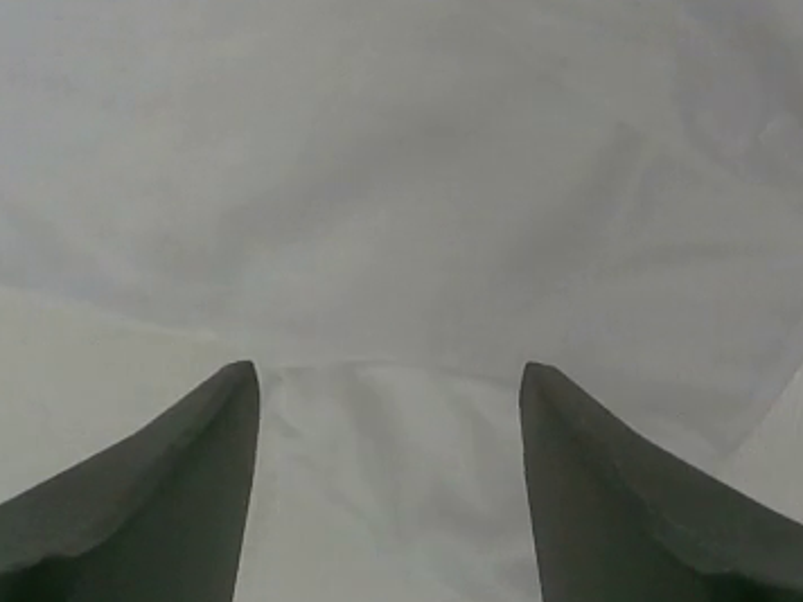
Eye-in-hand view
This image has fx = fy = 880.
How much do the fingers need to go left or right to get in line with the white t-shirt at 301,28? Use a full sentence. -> The off-center distance of the white t-shirt at 301,28 from the gripper centerline is 3.7 centimeters to the left.
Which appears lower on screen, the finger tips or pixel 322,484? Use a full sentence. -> Pixel 322,484 is lower in the image.
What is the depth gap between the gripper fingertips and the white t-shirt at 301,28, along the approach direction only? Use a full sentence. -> Along the gripper's pointing direction, the white t-shirt at 301,28 lies ahead of the fingertips by 24.2 centimeters.
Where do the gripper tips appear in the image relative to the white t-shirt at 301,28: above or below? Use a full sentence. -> The gripper tips appear below the white t-shirt at 301,28 in the image.
